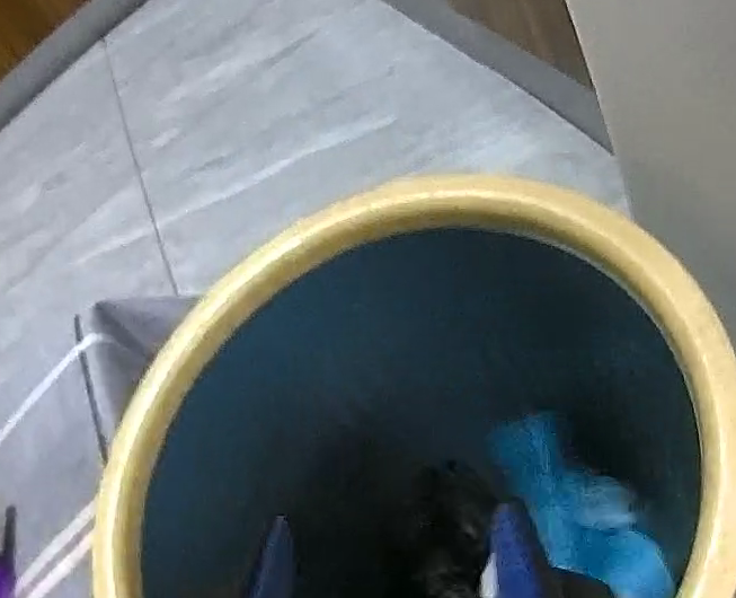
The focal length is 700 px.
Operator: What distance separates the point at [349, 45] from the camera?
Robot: 0.923 meters
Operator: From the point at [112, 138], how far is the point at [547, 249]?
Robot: 1.048 meters
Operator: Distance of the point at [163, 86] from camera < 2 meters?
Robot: yes
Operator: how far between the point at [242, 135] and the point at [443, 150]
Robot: 0.331 meters
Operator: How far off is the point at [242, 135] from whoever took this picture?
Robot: 0.915 meters
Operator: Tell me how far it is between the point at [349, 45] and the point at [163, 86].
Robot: 0.405 meters
